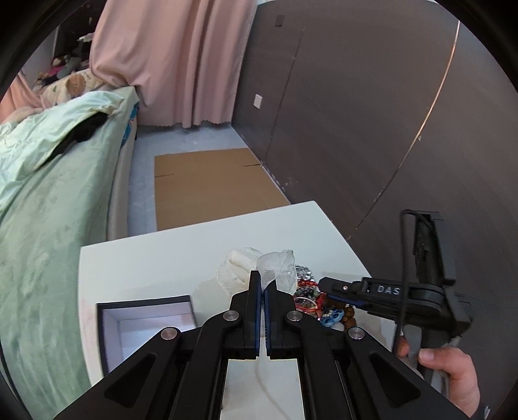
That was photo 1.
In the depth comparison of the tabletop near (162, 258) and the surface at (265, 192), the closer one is the tabletop near (162, 258).
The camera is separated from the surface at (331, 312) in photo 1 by twenty-three centimetres.
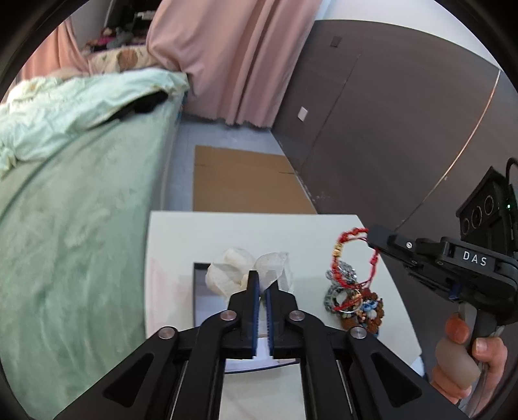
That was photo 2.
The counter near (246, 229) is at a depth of thirty-three centimetres.
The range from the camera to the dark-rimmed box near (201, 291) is twenty-four centimetres.
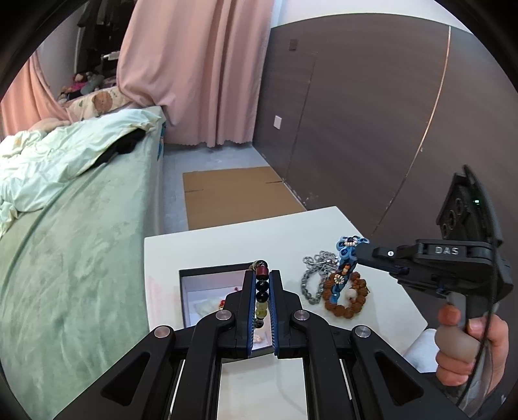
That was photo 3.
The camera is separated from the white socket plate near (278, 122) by one hundred thirty-four centimetres.
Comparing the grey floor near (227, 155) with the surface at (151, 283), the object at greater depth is the grey floor near (227, 155).
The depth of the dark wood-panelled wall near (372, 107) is sixty-two centimetres.
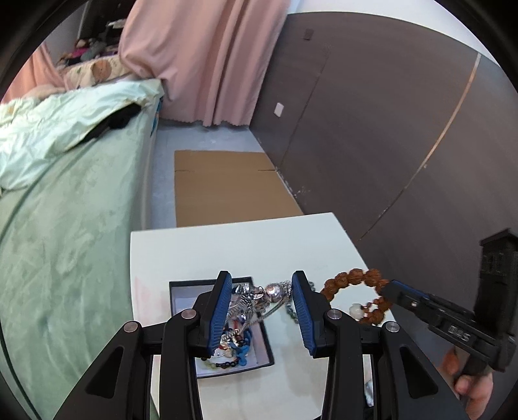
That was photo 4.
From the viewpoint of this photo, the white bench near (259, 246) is thirty-six centimetres away.
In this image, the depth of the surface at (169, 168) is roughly one hundred ten centimetres.
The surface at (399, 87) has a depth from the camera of forty-eight centimetres.
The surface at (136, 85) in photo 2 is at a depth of forty-six centimetres.
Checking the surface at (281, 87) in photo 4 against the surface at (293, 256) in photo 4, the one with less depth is the surface at (293, 256) in photo 4.
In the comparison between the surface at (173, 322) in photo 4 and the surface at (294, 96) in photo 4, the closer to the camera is the surface at (173, 322) in photo 4.
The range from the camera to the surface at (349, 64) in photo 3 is sixty-four centimetres.
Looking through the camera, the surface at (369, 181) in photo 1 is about sixty-three centimetres away.
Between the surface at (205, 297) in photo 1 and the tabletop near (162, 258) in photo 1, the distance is eight centimetres.
